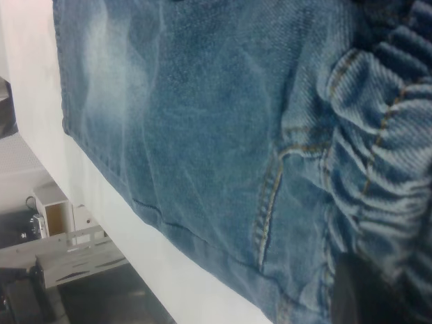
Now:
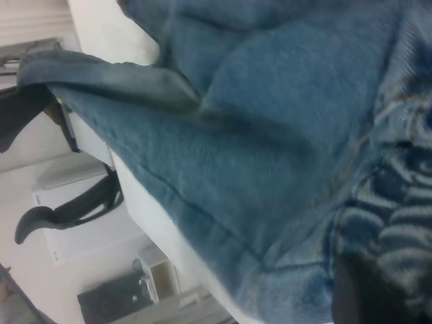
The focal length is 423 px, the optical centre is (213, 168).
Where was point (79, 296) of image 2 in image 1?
out of view
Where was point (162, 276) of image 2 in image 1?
[57, 217]
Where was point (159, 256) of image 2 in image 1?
[57, 196]
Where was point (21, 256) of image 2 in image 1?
out of view
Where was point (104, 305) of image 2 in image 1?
out of view
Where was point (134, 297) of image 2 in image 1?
[23, 235]
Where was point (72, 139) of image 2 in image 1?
out of view
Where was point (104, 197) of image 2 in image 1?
[1, 120]
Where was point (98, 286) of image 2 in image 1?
out of view
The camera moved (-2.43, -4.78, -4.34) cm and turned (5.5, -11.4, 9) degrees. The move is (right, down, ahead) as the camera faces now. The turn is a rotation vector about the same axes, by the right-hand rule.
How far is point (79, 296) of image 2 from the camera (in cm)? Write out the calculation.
In image 1: out of view, so can't triangulate
Depth by eye ≈ 336.2 cm
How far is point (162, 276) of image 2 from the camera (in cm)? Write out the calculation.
In image 1: (57, 217)
Lens distortion: small
With the camera's turn undone = (57, 217) rotated by (-5.5, 11.4, -9) degrees = (157, 272)
Shift in x = 157 − 162 = -5 px, too small to triangulate
Depth by eye ≈ 336.5 cm
